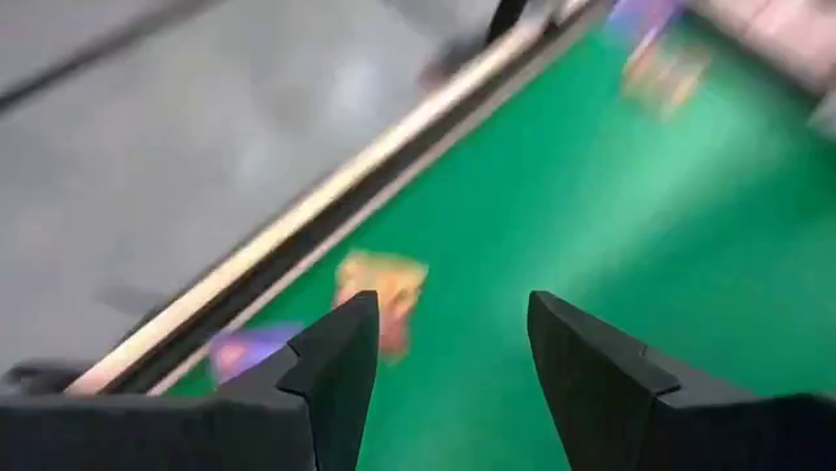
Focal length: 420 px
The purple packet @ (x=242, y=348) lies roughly 284 millimeters from the fingertips.
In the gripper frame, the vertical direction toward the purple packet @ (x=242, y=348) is down.
